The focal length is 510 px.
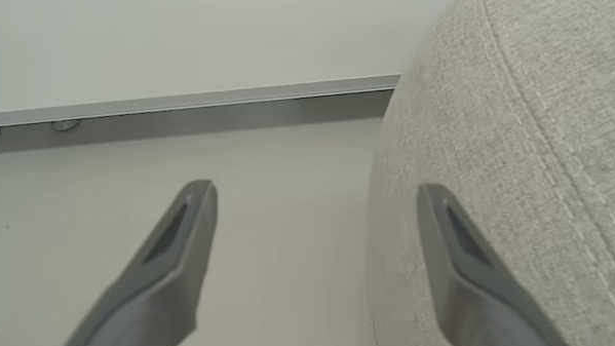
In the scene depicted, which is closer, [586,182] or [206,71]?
[586,182]

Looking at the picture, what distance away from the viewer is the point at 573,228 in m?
0.134

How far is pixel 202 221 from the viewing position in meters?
0.098

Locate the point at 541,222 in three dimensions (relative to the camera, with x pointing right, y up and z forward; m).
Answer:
(0.065, -0.014, 0.142)

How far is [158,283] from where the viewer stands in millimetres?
81

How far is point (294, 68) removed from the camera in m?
0.554

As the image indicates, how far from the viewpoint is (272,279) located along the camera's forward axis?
492 millimetres

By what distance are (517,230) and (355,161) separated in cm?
44.0

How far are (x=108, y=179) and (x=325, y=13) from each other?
12.57 inches

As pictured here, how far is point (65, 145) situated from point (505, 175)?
24.13 inches

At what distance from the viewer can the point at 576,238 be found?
132mm

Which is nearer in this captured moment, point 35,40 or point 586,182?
point 586,182

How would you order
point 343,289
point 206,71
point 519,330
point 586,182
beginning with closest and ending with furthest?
point 519,330 → point 586,182 → point 343,289 → point 206,71

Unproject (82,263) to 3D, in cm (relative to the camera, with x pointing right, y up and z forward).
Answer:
(-23.3, -9.4, 52.0)

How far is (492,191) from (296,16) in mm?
391

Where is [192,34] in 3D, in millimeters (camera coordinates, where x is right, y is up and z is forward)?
(-118, 143, 513)

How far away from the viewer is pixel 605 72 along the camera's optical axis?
154 mm

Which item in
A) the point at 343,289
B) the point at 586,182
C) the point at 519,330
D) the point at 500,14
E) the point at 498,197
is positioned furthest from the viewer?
the point at 343,289

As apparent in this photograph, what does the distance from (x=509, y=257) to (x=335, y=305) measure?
34.0cm

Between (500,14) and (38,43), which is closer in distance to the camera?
(500,14)

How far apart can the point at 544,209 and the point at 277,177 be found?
1.468ft

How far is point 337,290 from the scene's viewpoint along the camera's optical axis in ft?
1.580

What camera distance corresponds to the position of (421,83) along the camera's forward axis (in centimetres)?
22.8
